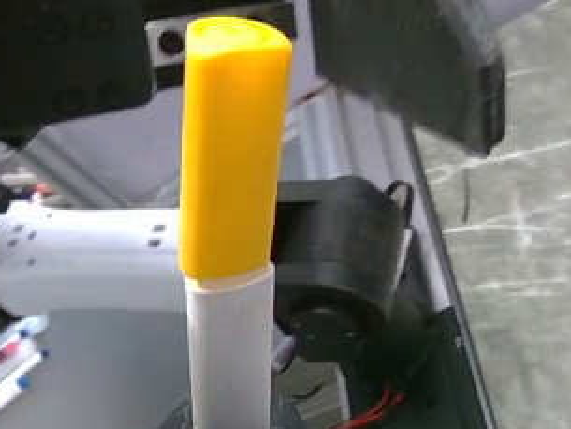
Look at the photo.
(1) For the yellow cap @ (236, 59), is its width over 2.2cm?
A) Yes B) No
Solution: B) No
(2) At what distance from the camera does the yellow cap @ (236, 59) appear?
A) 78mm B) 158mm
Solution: A) 78mm
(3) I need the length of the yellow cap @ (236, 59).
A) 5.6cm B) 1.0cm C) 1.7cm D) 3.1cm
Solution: D) 3.1cm
